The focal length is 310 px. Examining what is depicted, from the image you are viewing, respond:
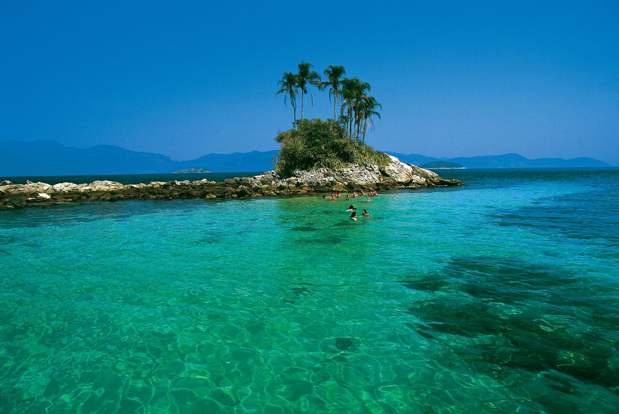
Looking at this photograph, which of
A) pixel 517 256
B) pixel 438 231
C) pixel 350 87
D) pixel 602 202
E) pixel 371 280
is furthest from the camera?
pixel 350 87

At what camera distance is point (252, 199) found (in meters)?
31.3

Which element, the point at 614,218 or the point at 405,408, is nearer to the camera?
the point at 405,408

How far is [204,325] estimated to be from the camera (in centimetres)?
633

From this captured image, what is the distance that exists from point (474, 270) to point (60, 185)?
47.6m

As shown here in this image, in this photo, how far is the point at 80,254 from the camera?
38.4ft

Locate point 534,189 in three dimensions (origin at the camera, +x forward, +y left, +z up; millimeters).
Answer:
(41312, -29784, 2332)

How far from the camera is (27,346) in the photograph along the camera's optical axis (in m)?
5.64

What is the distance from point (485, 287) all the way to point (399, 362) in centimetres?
407

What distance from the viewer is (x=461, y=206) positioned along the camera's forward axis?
2422 cm

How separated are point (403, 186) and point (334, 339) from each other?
40.4m

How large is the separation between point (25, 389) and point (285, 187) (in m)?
34.7

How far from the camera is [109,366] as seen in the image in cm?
503

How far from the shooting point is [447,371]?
474 centimetres

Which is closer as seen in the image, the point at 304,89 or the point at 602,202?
the point at 602,202

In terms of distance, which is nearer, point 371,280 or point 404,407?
point 404,407

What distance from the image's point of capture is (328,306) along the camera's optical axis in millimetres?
7012

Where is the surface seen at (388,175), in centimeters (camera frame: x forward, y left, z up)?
(4703, -1188, 474)

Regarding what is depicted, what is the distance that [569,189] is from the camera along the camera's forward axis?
40000 millimetres

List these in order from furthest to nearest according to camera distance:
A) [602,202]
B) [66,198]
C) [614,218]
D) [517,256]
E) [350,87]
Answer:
[350,87] > [66,198] > [602,202] > [614,218] > [517,256]

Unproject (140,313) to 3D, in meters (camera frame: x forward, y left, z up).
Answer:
(6.85, 3.70, -2.34)

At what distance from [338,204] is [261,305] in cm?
1929

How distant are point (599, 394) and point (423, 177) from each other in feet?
161
